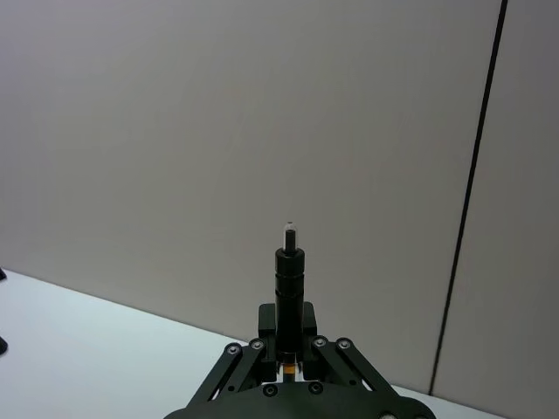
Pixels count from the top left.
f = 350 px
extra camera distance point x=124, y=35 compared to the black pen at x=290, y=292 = 24.9 centimetres.
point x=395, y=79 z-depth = 29.2 centimetres.
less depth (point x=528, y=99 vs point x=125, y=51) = Point x=528, y=99.
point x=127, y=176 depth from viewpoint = 47.7 centimetres.
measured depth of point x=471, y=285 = 34.5 centimetres.
